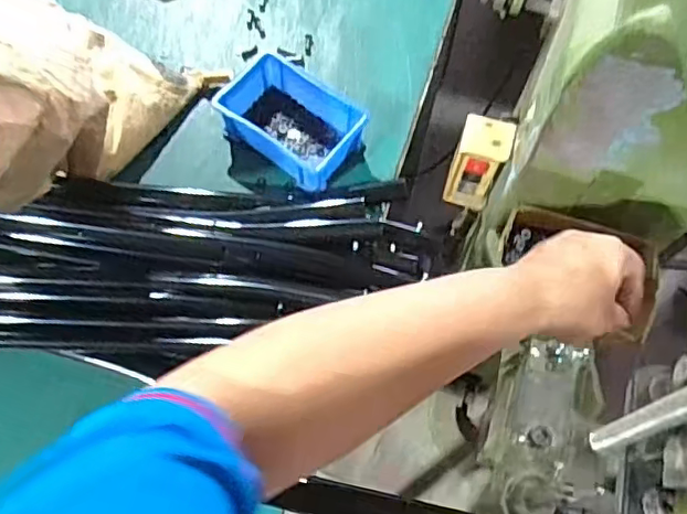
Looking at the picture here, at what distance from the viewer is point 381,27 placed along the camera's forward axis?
2.612ft

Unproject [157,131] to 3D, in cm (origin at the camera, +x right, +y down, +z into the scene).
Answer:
(-21.1, -14.2, 72.7)

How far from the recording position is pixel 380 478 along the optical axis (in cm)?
126.5

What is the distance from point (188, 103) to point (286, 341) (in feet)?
1.634

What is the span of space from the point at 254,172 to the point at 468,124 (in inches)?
9.32

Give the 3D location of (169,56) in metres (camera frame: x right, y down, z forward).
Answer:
(-0.211, -0.244, 0.780)

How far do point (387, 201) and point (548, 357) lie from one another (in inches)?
9.45

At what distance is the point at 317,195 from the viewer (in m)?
0.700

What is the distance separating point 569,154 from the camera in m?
0.524

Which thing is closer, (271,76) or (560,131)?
(560,131)

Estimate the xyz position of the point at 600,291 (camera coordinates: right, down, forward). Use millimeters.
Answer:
(163, 22, 407)

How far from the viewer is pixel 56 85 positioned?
0.464 metres

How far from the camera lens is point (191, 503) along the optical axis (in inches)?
9.80

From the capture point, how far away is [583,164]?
0.529m

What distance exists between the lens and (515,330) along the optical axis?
15.15 inches

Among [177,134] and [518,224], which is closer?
[518,224]

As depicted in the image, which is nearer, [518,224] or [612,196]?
[612,196]

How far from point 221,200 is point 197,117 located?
11.3 centimetres

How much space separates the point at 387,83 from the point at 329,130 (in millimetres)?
95

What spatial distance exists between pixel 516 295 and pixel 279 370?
6.13 inches

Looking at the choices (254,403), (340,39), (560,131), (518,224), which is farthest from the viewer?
(340,39)

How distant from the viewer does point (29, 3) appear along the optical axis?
0.551 m

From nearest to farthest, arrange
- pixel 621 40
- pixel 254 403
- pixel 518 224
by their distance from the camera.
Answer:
1. pixel 254 403
2. pixel 621 40
3. pixel 518 224
